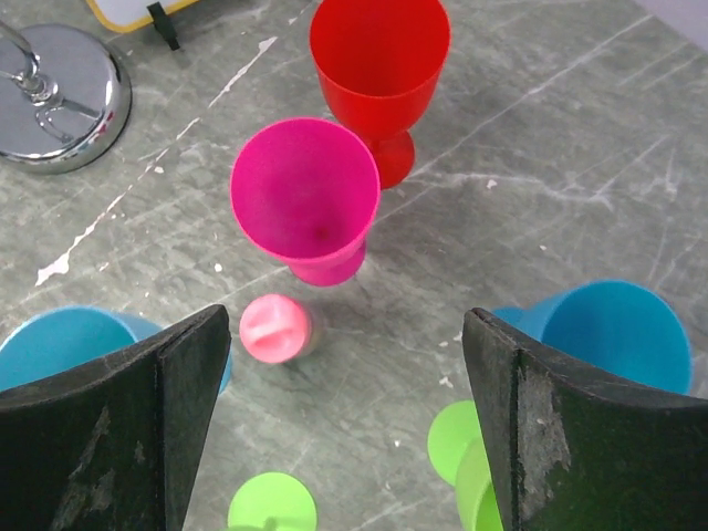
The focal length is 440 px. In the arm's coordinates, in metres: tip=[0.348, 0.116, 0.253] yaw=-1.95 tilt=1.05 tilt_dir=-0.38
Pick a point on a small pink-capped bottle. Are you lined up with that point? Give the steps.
Small pink-capped bottle: at (279, 331)
Where the gripper would land, going straight down: (358, 327)
Offset right in the picture ≈ -0.046 m
Offset up in the picture ≈ -0.006 m
Picture right, in the arm's axes = (cos(yaw), sin(yaw)) = (cos(-1.95), sin(-1.95)) = (-0.370, -0.929)
Picture up, in the arm's axes = (-sin(yaw), cos(yaw)) = (0.929, -0.370)
Move = offset right · picture right + offset up · picture up = -0.046 · (-0.370, -0.929) + (-0.006) · (0.929, -0.370) = (0.011, 0.045) m
Goal = tip + move = (0.348, 0.116) + (0.011, 0.045) = (0.359, 0.161) m
Distance to move = √(0.011² + 0.045²) = 0.046 m
Lined up (within 0.02 m)? 0.046 ≥ 0.02, so no
